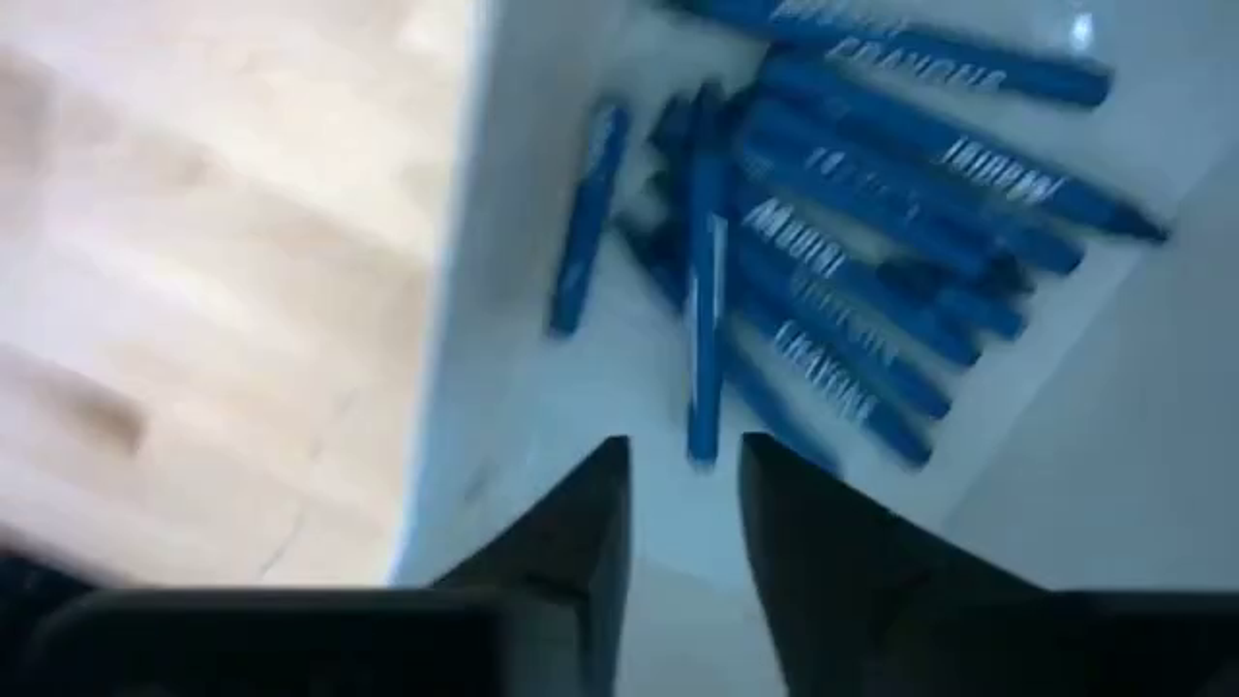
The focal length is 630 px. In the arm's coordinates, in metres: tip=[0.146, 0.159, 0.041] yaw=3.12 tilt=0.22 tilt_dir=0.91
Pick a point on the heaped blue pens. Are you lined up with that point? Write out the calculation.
Heaped blue pens: at (850, 194)
Going straight down, the gripper lands at: (691, 346)
Offset right in the image ≈ 0.030 m
Offset up in the image ≈ 0.035 m
Image right, in the arm's axes = (cos(yaw), sin(yaw)) = (cos(3.12), sin(3.12)) = (-1.000, 0.022)
Image up, in the arm's axes = (-sin(yaw), cos(yaw)) = (-0.022, -1.000)
Move = offset right * image right + offset up * image up = 0.030 * (-1.000, 0.022) + 0.035 * (-0.022, -1.000) = (-0.031, -0.034) m
Goal = tip + move = (0.146, 0.159) + (-0.031, -0.034) = (0.115, 0.125) m
Length of the move = sqrt((-0.031)^2 + (-0.034)^2) = 0.046 m
Lined up (within 0.02 m)? 0.046 >= 0.02, so no
